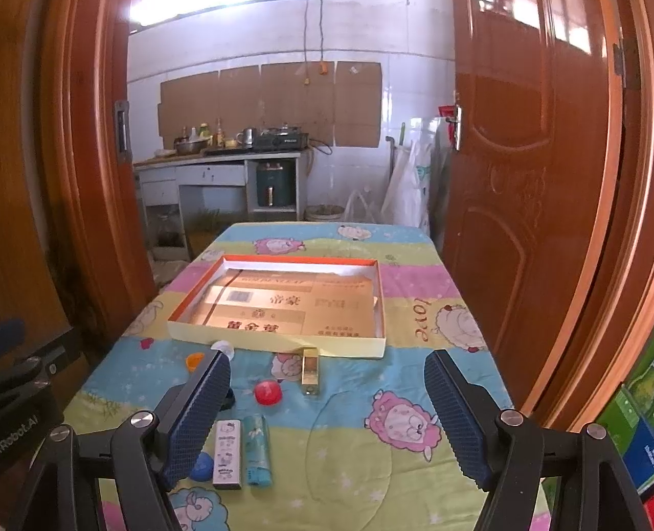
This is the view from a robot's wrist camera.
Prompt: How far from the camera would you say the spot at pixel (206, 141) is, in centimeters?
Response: 193.6 cm

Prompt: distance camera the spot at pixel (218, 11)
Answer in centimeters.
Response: 180.2 cm

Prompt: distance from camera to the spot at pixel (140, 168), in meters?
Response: 1.851 m

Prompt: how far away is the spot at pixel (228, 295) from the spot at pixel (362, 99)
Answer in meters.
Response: 2.062 m

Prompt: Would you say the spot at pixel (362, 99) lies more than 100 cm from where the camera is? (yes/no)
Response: Yes

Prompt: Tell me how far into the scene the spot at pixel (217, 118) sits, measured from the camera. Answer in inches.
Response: 85.7 in

